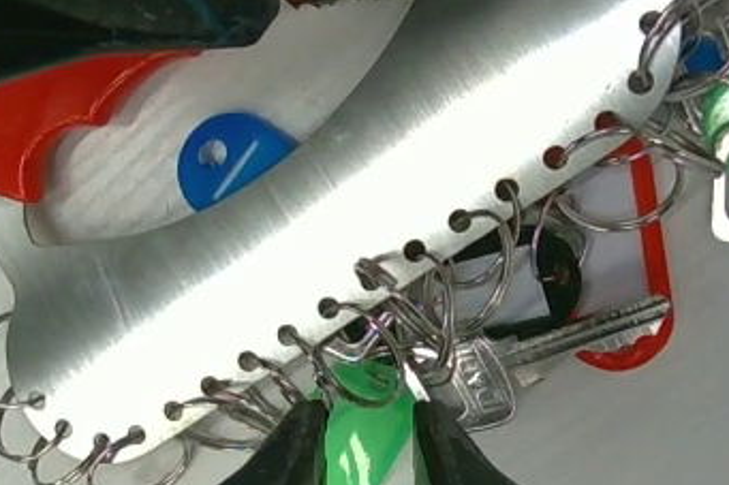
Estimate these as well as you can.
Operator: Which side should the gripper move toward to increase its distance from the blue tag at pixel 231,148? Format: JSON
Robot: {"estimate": "right"}
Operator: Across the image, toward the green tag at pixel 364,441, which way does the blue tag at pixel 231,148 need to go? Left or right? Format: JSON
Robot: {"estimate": "right"}
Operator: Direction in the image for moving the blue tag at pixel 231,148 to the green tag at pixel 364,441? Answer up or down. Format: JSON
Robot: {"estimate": "down"}
